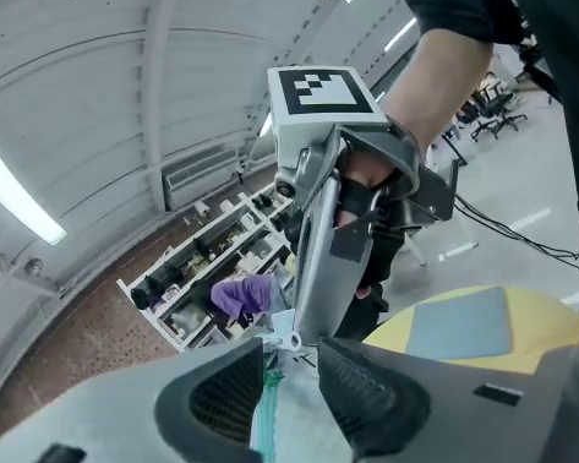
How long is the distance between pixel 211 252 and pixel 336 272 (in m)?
2.527

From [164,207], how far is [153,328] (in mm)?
1881

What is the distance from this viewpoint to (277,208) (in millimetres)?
3157

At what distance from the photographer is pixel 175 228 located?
9.236 feet

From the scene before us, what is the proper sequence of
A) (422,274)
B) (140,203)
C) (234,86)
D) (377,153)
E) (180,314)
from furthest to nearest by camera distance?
(140,203), (234,86), (180,314), (422,274), (377,153)

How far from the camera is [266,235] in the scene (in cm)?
289.8

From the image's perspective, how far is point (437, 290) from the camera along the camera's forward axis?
127.5cm

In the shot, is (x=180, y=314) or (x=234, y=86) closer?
(x=180, y=314)

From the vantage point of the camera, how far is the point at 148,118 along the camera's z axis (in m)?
1.389

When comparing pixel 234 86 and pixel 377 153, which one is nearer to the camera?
pixel 377 153

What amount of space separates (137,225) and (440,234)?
422.4 centimetres

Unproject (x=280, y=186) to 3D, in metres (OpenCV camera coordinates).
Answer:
(-0.008, -0.040, 0.164)

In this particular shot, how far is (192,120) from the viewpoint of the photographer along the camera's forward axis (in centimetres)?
207.7

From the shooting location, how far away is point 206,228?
2.378 meters

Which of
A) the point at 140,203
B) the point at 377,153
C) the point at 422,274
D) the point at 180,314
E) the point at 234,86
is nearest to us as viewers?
the point at 377,153

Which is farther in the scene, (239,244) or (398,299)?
(239,244)

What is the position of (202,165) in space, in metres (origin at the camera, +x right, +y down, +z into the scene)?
(-1.352, -1.039, 2.695)

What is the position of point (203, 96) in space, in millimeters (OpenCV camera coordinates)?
(-1030, -1655, 1885)

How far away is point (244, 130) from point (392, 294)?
347.2 centimetres

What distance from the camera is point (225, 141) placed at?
271.0 cm

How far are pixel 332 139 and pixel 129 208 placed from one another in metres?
3.226

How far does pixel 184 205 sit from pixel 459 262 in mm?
3778

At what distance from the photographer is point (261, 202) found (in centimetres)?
303.1
